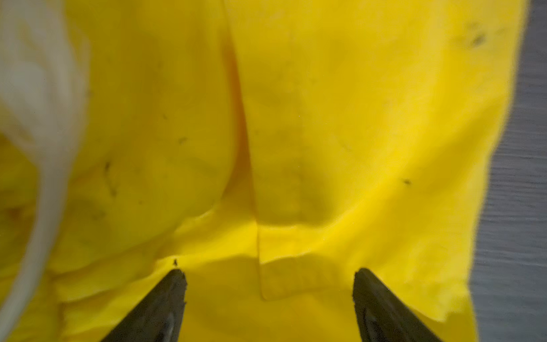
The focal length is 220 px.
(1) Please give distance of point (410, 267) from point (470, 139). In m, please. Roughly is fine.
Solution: Straight line: 0.07 m.
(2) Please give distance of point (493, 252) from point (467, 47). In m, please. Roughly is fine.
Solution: Straight line: 0.15 m.
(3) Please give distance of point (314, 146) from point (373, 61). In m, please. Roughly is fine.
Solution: Straight line: 0.04 m.
